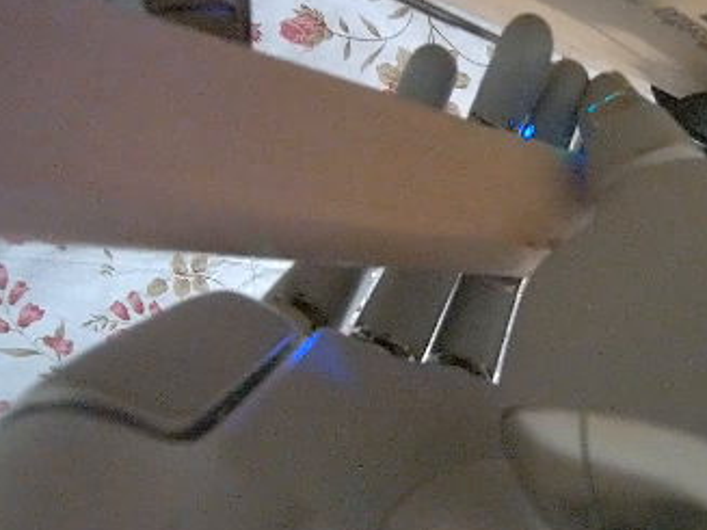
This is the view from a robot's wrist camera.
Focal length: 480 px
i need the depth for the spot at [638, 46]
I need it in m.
I'd say 0.153 m.

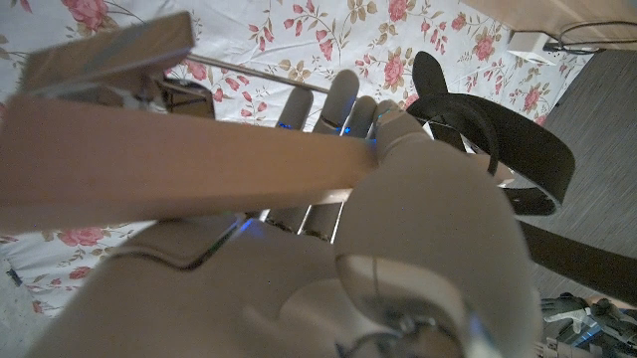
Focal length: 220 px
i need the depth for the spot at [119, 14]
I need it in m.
I'd say 0.366 m.

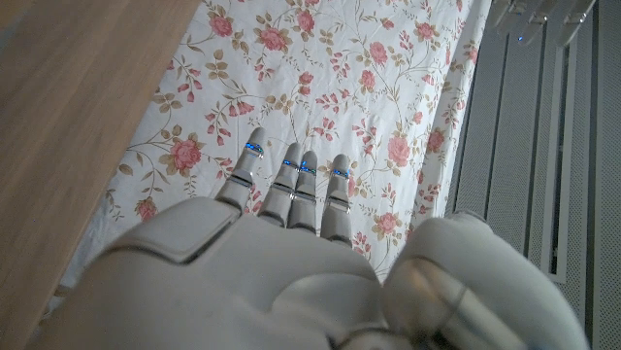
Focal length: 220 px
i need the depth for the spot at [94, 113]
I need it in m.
I'd say 0.300 m.

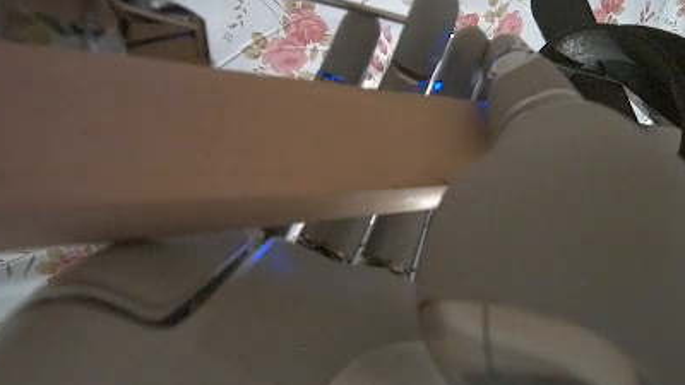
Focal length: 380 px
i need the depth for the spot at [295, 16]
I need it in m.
I'd say 0.526 m.

